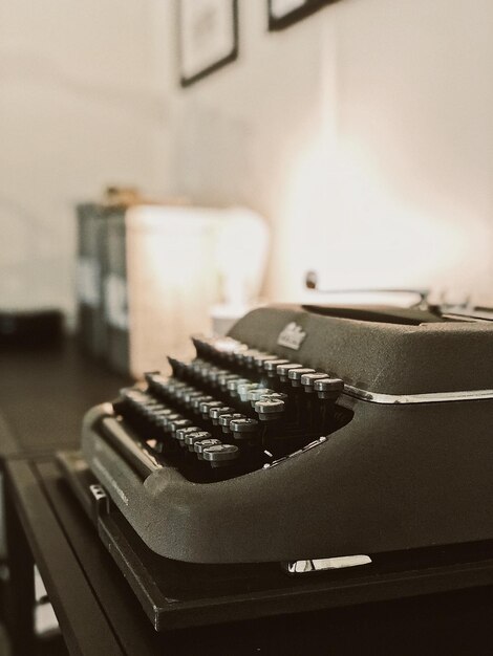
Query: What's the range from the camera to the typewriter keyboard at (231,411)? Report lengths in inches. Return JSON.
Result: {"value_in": 23.8}
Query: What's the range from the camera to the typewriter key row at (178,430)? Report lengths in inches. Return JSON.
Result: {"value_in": 24.2}
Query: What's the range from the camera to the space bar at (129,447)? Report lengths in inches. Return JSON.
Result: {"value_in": 25.7}
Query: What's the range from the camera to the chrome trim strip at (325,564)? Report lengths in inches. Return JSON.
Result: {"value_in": 21.9}
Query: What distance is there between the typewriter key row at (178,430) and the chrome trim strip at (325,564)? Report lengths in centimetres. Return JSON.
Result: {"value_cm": 10.8}
